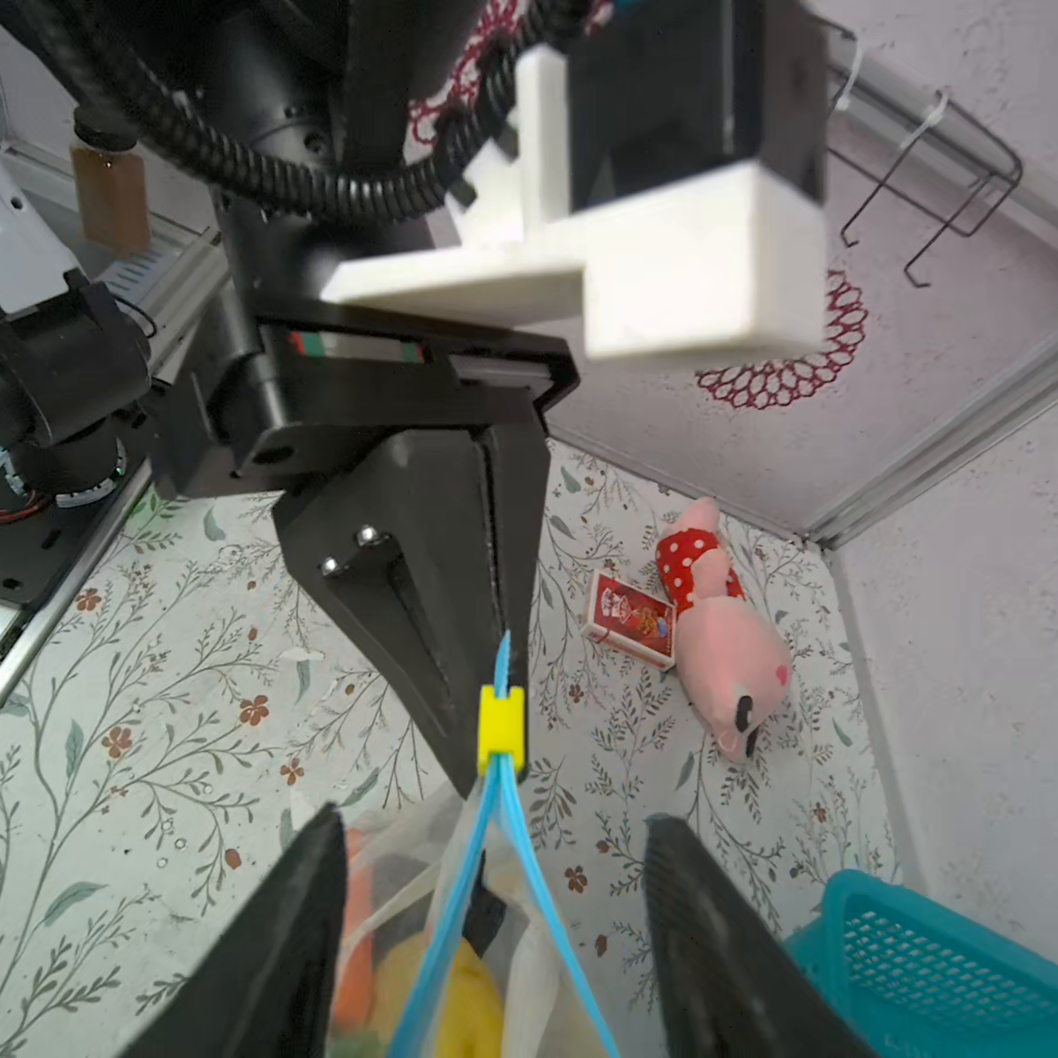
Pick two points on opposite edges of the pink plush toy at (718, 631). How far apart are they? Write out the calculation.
Real span ~ 7.6 cm
Opposite edges: (674, 653), (758, 612)
Span in the image = sqrt((758 - 674)**2 + (653 - 612)**2) = 93 px
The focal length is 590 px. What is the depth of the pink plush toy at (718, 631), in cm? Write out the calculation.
Distance = focal length * real span / span in the image = 590 * 7.6 / 93 = 48.2 cm
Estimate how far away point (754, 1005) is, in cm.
6.0
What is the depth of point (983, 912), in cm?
50.3
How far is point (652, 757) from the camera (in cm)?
49.3
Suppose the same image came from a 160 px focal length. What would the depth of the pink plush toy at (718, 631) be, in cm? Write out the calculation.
Distance = focal length * real span / span in the image = 160 * 7.6 / 93 = 13.1 cm
